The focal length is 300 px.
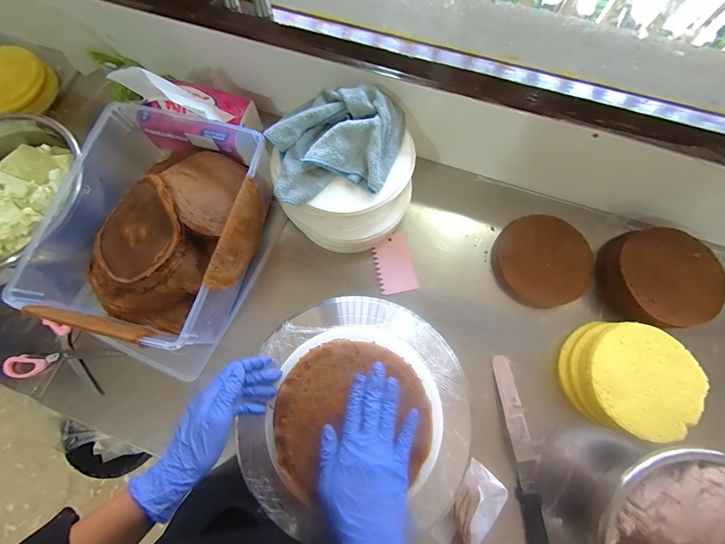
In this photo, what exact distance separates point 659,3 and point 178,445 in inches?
67.70

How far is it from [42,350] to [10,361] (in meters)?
0.042

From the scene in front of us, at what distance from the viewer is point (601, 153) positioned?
0.575m

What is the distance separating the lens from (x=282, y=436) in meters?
0.347

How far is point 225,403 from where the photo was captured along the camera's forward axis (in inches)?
11.99

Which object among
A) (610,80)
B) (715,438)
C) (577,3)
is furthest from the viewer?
(577,3)

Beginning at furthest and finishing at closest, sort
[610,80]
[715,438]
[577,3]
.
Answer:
[577,3]
[715,438]
[610,80]

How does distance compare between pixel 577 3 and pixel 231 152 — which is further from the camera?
pixel 577 3

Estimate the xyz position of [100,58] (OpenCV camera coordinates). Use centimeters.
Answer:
(-54.8, -44.6, 63.6)

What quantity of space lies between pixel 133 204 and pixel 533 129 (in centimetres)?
75.0

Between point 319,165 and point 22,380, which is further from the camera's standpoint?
point 22,380

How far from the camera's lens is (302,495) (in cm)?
33.5

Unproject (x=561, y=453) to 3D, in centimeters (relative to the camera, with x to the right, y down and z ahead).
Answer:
(31.8, 28.9, 48.6)

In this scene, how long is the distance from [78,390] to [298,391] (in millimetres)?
457

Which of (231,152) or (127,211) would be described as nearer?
(127,211)

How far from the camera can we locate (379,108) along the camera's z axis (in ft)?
1.506

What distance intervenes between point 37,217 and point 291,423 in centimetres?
53.5

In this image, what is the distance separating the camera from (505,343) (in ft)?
1.723

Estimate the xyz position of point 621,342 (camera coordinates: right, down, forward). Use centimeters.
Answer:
(39.6, 10.8, 46.6)

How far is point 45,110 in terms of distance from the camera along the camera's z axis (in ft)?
2.227

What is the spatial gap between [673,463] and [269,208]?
2.361 ft

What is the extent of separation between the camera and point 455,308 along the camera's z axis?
545mm

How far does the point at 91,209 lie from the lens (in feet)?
1.836
